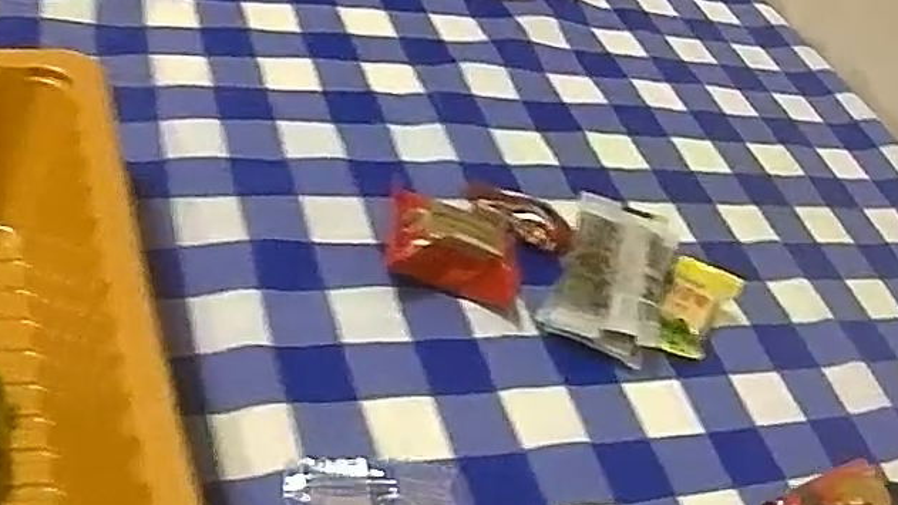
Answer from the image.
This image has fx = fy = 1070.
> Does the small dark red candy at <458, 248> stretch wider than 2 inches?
Nope
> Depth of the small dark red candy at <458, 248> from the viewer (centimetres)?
Close to 41.8 centimetres.
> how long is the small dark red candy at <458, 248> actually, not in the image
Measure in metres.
About 0.053 metres, I think.
